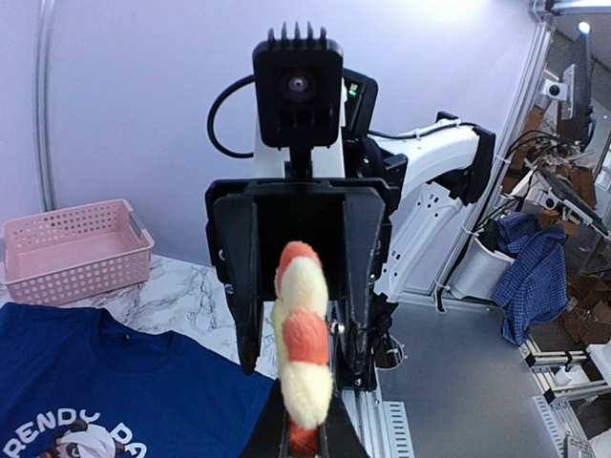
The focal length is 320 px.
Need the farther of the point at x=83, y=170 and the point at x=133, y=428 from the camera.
point at x=83, y=170
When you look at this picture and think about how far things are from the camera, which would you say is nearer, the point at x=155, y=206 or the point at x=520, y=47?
point at x=520, y=47
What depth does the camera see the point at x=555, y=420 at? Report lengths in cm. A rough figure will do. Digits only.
45
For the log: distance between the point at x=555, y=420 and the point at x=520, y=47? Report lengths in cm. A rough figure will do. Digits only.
78
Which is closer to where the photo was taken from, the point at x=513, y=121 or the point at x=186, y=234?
point at x=513, y=121
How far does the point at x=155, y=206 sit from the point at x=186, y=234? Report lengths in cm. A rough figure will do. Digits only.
10
